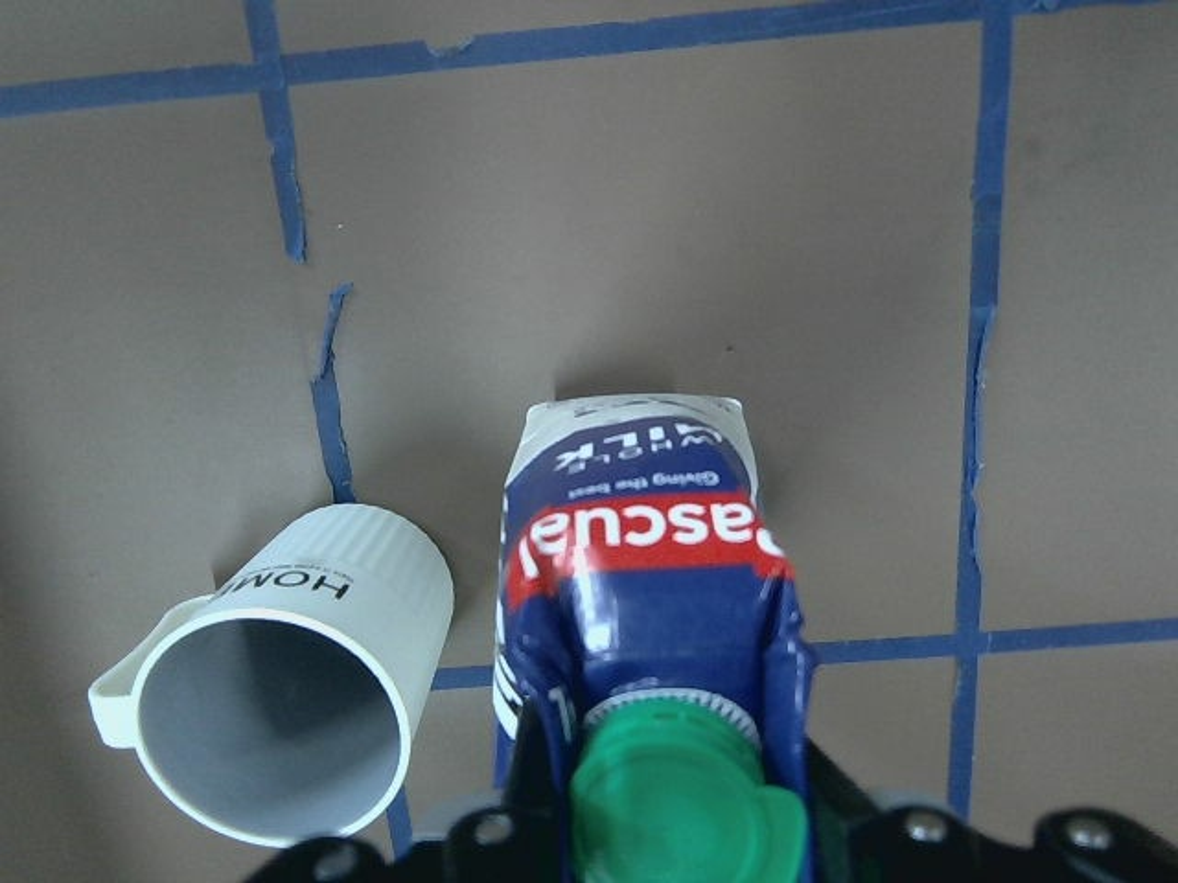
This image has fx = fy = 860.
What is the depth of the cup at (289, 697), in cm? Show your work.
Real span ≈ 11.8 cm
Endpoints: (177, 804), (440, 555)
Apparent span = √((440 - 177)² + (804 - 555)²) = 362 px
Distance from the camera = focal length × real span / apparent span = 860 × 11.8 / 362 = 28.0 cm
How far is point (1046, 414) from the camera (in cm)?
32.0
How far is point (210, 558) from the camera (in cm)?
34.2
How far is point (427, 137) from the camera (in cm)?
29.5
